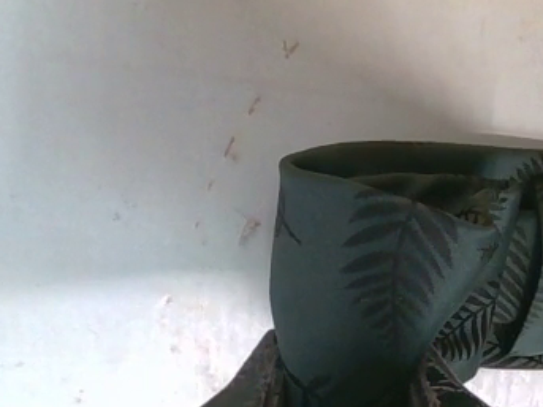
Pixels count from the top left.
Please determine how far apart the surface at (372, 29) and the surface at (410, 357) are. Use metres. Answer in JSON. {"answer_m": 0.086}
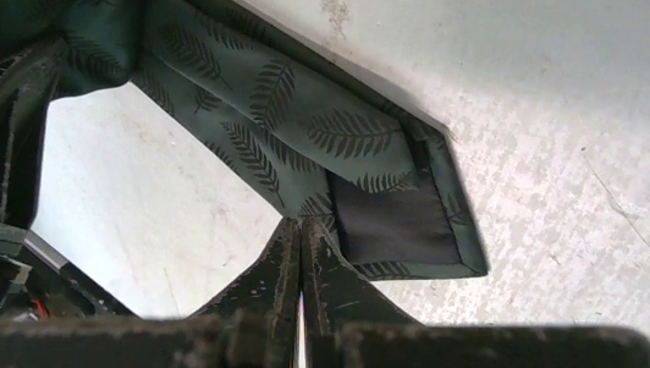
Please determine how far apart the surface at (178, 106) and the surface at (343, 71) are. Use metres. Answer in JSON. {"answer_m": 0.088}
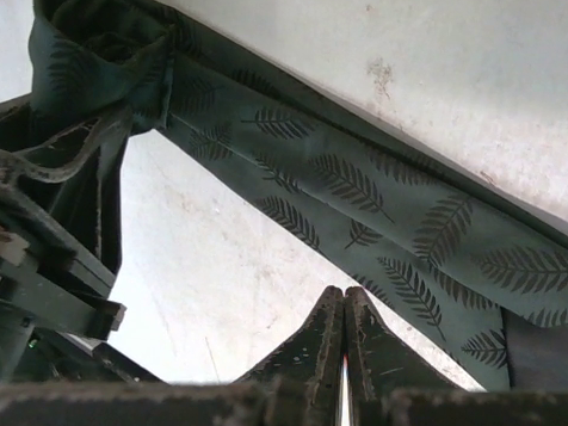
Please determine how far apart the surface at (209, 12) and the surface at (204, 295) are. Use metres. Answer in JSON. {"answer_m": 0.163}
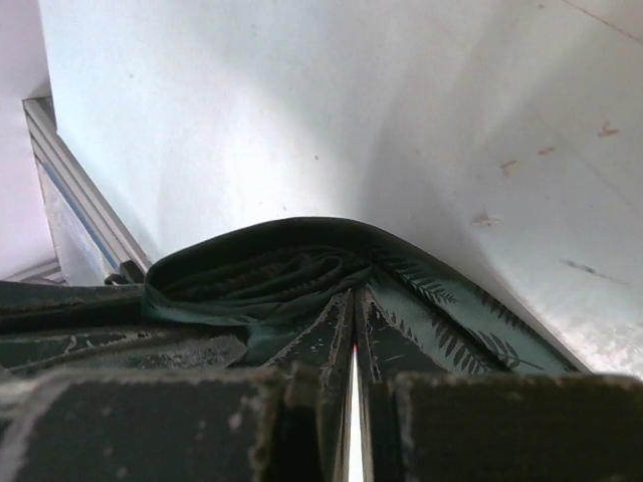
Please determine how far apart the surface at (419, 128) and the surface at (155, 101) are. Use metres. Answer in JSON. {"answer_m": 0.185}
